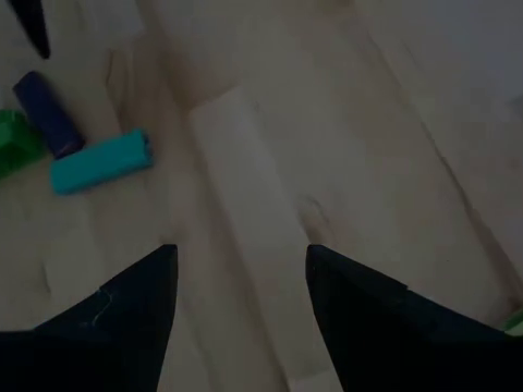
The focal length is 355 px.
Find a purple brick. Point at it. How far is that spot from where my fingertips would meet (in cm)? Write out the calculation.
Where the fingertips would meet: pixel (246, 257), depth ≈ 10.9 cm
Purple brick: pixel (47, 112), depth ≈ 26.9 cm
Ahead = object depth - fingertip depth = 26.9 - 10.9 = 16.0 cm
Right of the fingertips ≈ -13.6 cm
Down from the fingertips ≈ -8.3 cm
Total distance = √(ahead² + right² + down²) = √(16.0² + (-13.6)² + (-8.3)²) = 22.6 cm
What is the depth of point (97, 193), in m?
0.262
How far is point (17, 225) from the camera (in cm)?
27.5
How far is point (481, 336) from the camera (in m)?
0.055
